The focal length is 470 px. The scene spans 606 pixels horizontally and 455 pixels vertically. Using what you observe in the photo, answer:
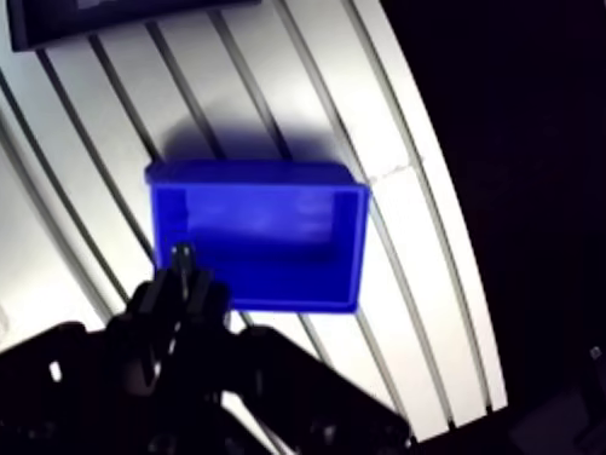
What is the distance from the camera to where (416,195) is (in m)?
0.398

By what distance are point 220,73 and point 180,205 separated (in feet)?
0.381

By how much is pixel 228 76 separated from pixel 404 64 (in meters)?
0.144

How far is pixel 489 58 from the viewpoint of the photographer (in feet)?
3.838

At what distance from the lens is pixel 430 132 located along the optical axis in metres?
0.378

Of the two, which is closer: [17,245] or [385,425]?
[385,425]

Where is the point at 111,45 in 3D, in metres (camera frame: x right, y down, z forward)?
(-0.156, -0.153, 0.341)

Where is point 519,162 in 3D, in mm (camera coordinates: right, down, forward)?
(657, -197, 1286)

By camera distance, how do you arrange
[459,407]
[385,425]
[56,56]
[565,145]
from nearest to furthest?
[385,425], [56,56], [459,407], [565,145]

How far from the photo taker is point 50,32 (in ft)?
1.065

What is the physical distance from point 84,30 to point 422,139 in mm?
293

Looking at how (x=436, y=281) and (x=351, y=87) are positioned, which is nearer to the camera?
(x=351, y=87)

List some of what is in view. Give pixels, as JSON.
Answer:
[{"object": "tray", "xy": [109, 18]}]

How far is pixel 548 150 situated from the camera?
128.1cm

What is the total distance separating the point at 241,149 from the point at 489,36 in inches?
42.17

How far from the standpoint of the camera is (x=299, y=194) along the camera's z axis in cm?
39.4

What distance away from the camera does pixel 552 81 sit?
1.209 metres

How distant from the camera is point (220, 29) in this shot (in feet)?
1.140
